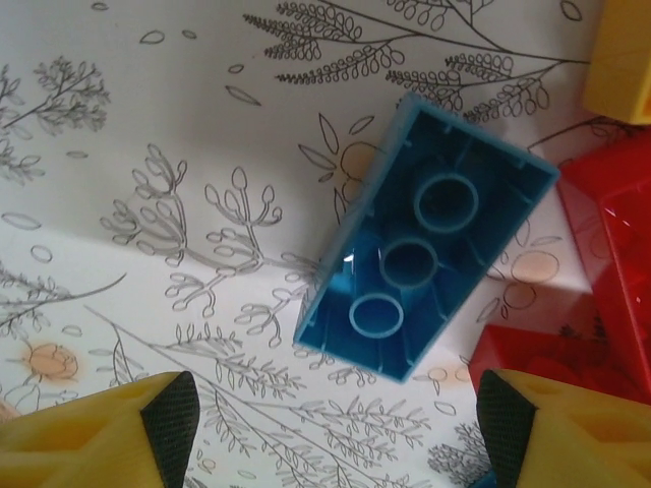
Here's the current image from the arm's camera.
Prompt: Sweeping your gaze up the frame from its lower edge, which would you notice first, the yellow brick near (623,61) or the blue brick near (427,249)?
Response: the blue brick

Prompt: If the gripper were directly over the blue brick near (427,249) but should be over the yellow brick near (623,61), which way should it shift to correct the error, right or left?
Response: right

Prompt: Scanning this photo from bottom to top, which of the yellow brick near (623,61) or the blue brick near (427,249) do you reach last?
Response: the yellow brick

Prompt: If you walked around to the far side and faced the camera, would the blue brick near (427,249) be on your right or left relative to the yellow brick near (623,61)?
Response: right

